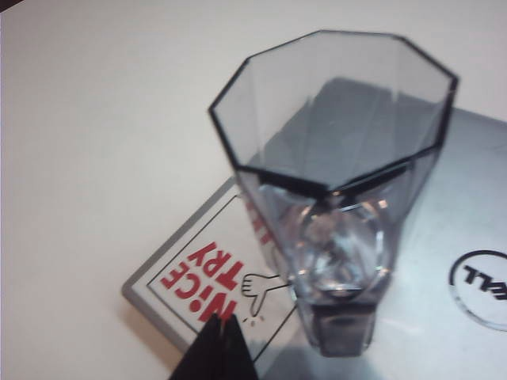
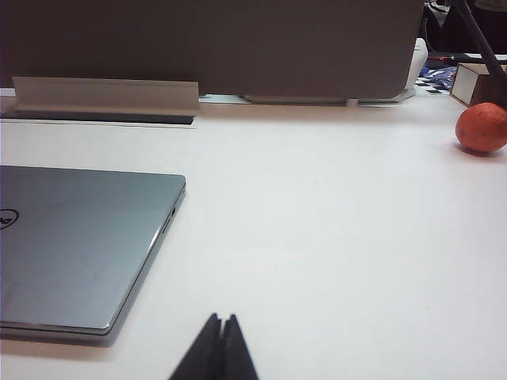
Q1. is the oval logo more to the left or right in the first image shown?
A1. right

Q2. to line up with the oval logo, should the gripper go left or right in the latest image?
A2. left

